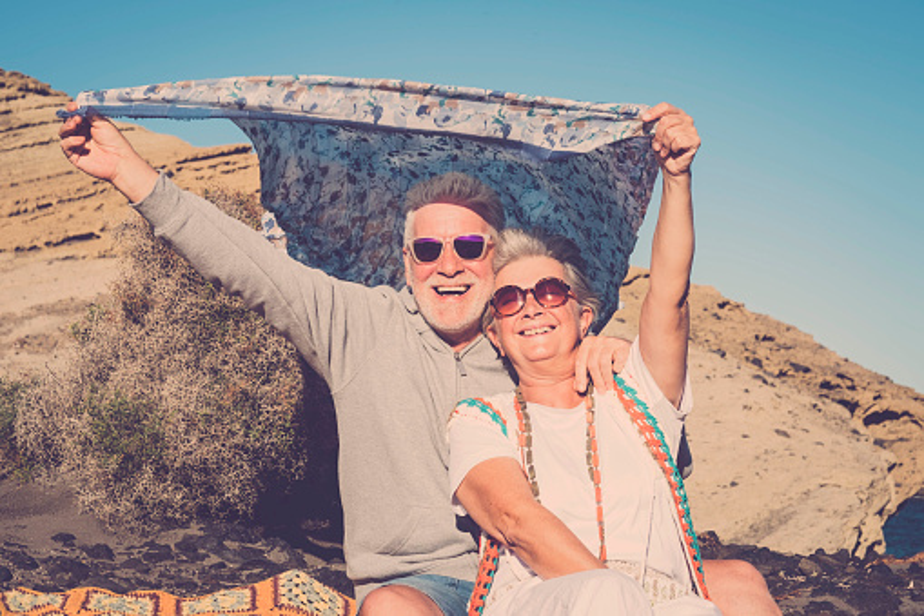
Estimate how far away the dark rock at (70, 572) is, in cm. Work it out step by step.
Opposite edges: (45, 566), (89, 575)
True size ≈ 37.5 cm
Size in pixels = sqrt((89 - 45)^2 + (575 - 566)^2) = 45 px
Focal length ≈ 730 px
Distance = focal length * true size / size in pixels = 730 * 37.5 / 45 = 608.3 cm
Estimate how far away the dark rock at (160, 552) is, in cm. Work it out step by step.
Opposite edges: (142, 556), (173, 556)
True size ≈ 29.4 cm
Size in pixels = 173 - 142 = 31 px
Distance = focal length * true size / size in pixels = 730 * 29.4 / 31 = 692.3 cm
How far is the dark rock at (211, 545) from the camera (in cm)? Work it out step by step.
Opposite edges: (198, 541), (227, 548)
True size ≈ 29.4 cm
Size in pixels = sqrt((227 - 198)^2 + (548 - 541)^2) = 30 px
Distance = focal length * true size / size in pixels = 730 * 29.4 / 30 = 715.4 cm
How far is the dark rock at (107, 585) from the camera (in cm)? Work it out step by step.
Opposite edges: (83, 581), (129, 590)
True size ≈ 36.7 cm
Size in pixels = sqrt((129 - 83)^2 + (590 - 581)^2) = 47 px
Distance = focal length * true size / size in pixels = 730 * 36.7 / 47 = 570.0 cm
